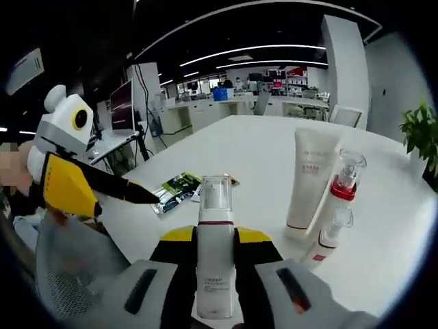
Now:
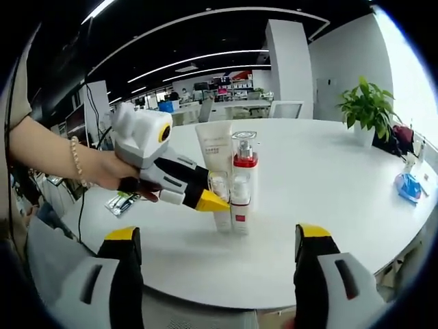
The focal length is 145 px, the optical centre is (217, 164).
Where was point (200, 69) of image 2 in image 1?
[255, 60]
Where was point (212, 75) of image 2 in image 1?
[267, 67]
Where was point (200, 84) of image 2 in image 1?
[255, 75]
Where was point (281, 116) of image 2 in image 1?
[341, 123]
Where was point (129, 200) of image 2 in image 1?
[175, 197]
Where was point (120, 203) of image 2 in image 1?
[165, 199]
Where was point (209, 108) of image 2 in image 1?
[266, 101]
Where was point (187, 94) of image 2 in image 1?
[241, 83]
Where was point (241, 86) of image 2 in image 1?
[295, 81]
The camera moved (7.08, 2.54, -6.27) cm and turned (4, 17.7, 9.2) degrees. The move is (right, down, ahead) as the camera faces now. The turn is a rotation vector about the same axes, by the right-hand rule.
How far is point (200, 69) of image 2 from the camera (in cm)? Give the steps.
Same point in image 1: (255, 60)
Lens distortion: too large to triangulate
Depth by eye ≈ 476.5 cm
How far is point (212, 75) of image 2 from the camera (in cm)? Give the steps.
Same point in image 1: (267, 67)
Lens distortion: too large to triangulate
Depth by eye ≈ 486.5 cm
